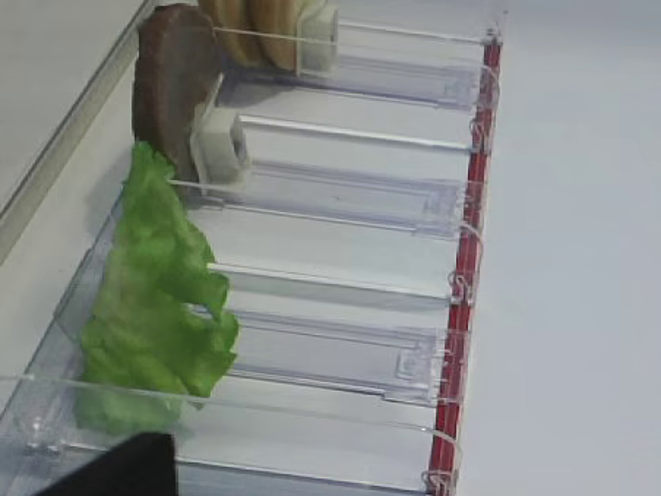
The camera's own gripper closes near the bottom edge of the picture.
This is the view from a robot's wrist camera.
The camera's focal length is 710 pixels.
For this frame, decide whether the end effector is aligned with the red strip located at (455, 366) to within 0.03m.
No.
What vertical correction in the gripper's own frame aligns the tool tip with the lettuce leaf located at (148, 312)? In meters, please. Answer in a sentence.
Move 0.028m down.
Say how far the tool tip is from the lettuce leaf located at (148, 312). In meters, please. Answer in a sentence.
The gap is 0.192m.
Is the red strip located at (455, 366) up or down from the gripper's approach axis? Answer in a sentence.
It's down in the gripper's frame.
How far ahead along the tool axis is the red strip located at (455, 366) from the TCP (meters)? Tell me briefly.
About 0.203m along the axis.
